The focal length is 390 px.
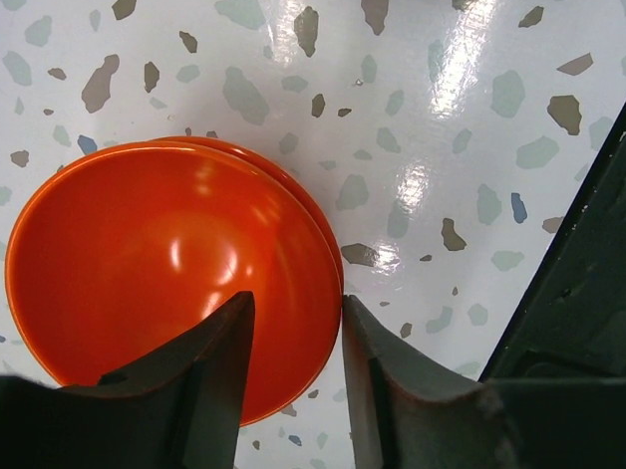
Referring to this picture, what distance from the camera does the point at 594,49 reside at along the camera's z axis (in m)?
0.16

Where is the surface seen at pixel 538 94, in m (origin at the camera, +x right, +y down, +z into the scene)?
(0.100, -0.062, 0.168)

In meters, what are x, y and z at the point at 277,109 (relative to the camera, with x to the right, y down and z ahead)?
(-0.017, -0.059, 0.182)

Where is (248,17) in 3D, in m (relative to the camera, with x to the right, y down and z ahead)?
(-0.028, -0.095, 0.169)

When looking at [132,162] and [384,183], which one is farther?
[384,183]

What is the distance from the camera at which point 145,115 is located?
7.47 inches

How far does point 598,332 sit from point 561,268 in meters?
0.04

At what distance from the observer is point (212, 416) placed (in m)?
0.09

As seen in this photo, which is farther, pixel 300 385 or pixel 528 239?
pixel 528 239

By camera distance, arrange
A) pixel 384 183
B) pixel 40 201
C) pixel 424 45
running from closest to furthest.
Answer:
1. pixel 40 201
2. pixel 424 45
3. pixel 384 183

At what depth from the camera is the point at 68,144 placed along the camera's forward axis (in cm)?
19.9

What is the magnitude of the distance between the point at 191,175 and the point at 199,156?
2.2cm

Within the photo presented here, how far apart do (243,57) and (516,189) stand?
0.14 m

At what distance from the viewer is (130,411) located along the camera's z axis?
0.05 metres

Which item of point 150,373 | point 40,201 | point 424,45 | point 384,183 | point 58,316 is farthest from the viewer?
point 384,183

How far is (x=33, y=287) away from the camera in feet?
0.43

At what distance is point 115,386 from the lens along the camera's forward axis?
64 millimetres

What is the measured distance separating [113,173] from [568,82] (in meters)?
0.19

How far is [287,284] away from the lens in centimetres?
15.4

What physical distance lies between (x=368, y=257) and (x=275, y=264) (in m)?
0.07

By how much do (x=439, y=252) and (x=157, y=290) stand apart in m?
0.14

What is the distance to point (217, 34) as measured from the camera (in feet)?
0.57

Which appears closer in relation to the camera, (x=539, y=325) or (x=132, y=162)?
(x=132, y=162)
